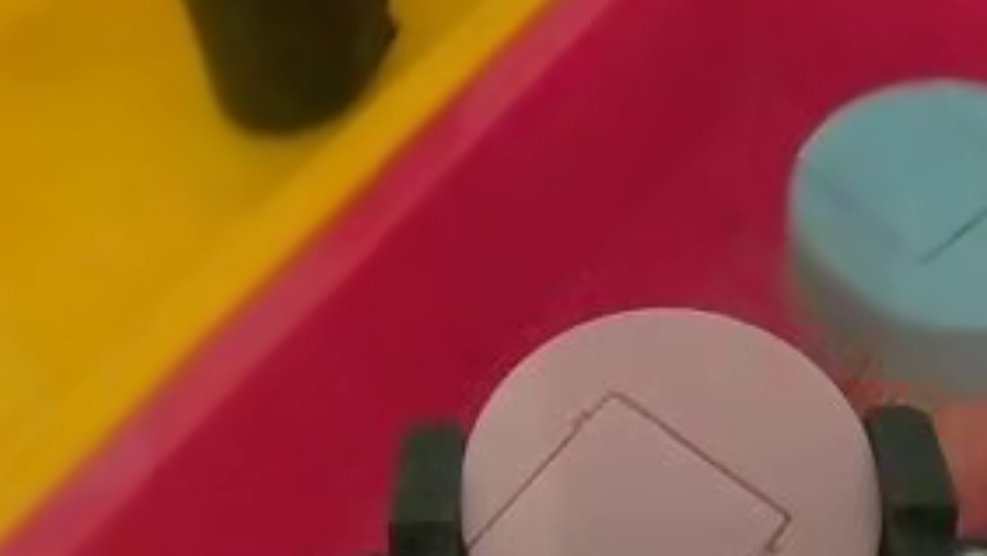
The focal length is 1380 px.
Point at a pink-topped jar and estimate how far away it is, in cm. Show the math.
Location: (659, 526)
Opposite edges: (463, 529), (880, 529)
Span in pixels = 880 - 463 = 417 px
True span ~ 4.8 cm
Distance = focal length * true span / span in pixels = 1380 * 4.8 / 417 = 15.9 cm
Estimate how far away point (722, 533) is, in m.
0.159
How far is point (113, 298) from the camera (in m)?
0.346
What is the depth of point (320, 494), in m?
0.272
